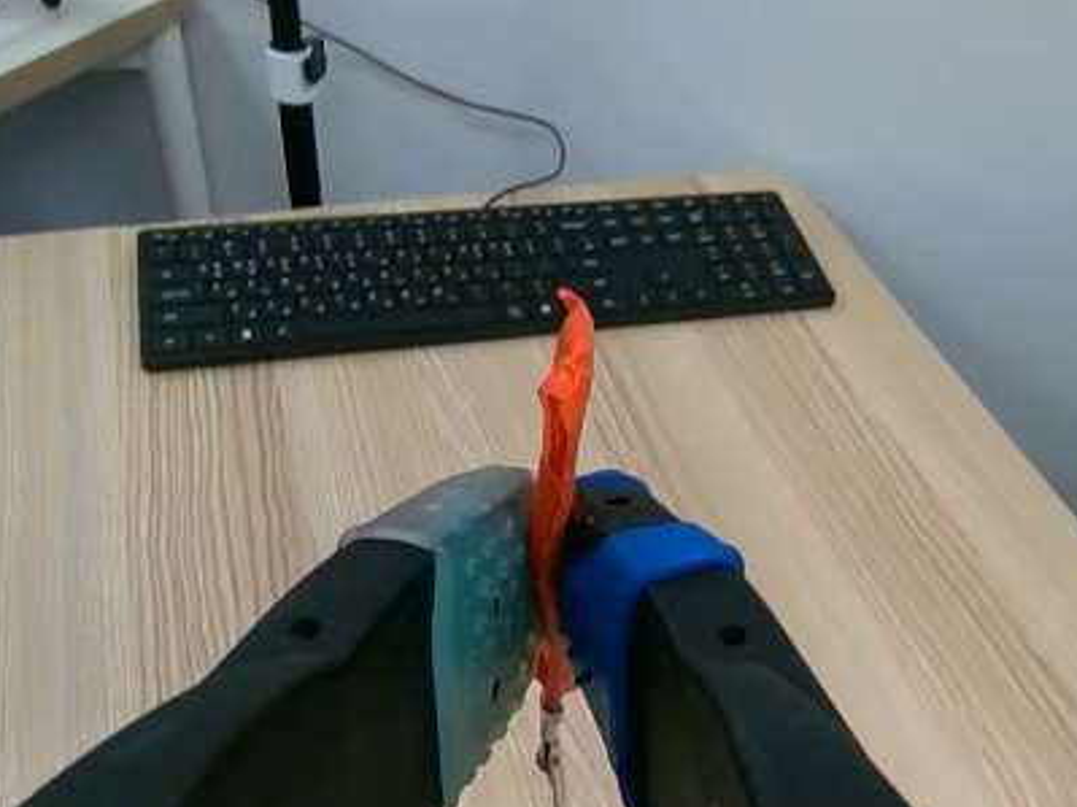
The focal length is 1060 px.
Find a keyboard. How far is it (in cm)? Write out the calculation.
Position in the image: (233, 292)
Opposite edges: (138, 302), (802, 241)
Size in pixels = √((802 - 138)² + (302 - 241)²) = 667 px
Actual size ≈ 41.7 cm
Distance from the camera = focal length × actual size / size in pixels = 1060 × 41.7 / 667 = 66.3 cm
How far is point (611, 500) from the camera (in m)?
0.12
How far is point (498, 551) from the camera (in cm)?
11.6
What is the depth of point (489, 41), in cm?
81.9
